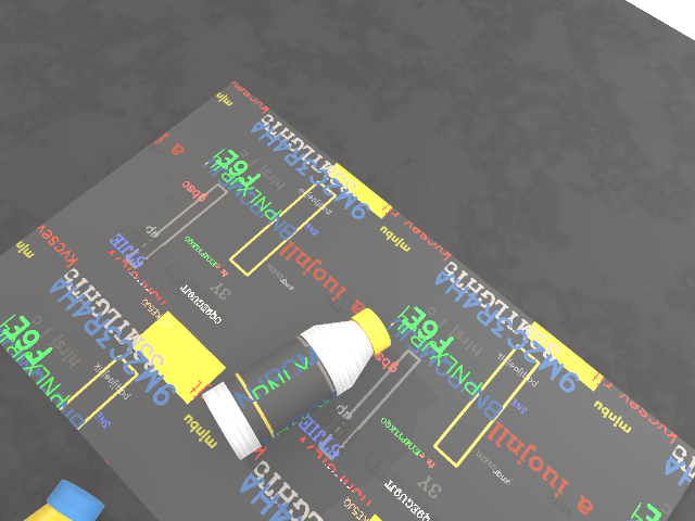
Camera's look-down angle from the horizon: 65 deg
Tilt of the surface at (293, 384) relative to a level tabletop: 18 deg
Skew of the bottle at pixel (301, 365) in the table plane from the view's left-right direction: 34 deg
